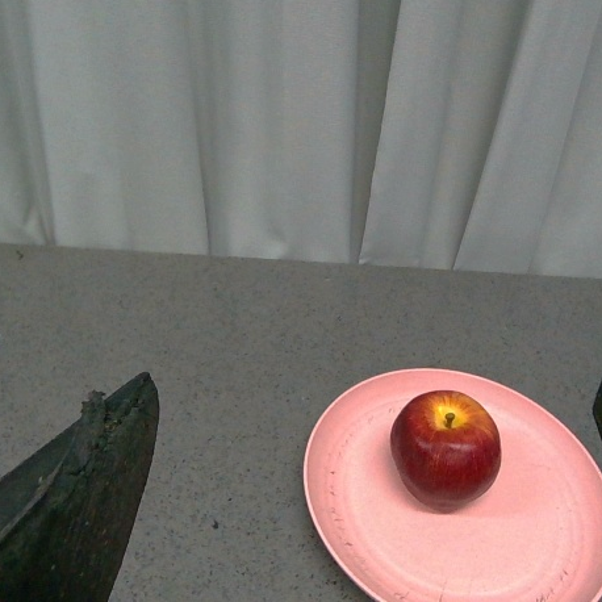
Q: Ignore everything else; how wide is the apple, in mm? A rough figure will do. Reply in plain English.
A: For the apple, the width is 76 mm.
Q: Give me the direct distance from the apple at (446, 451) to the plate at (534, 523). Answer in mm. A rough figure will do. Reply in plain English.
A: The distance from the apple to the plate is 100 mm.
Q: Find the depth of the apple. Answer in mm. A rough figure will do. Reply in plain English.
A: By my estimate, the apple is 352 mm from the camera.
